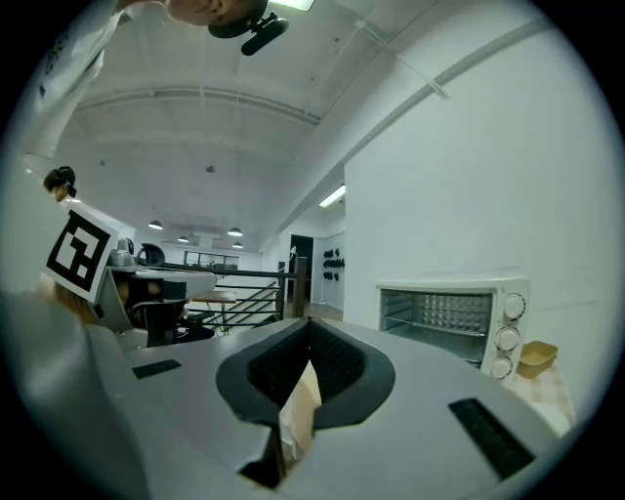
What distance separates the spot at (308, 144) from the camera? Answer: 225.2 cm
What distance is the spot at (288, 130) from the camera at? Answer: 228.9 cm
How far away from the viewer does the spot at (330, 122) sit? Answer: 159.5 cm
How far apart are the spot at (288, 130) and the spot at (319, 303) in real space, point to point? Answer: 451.1 cm
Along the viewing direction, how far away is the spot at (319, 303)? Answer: 447.1 cm
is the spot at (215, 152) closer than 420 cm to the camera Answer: Yes
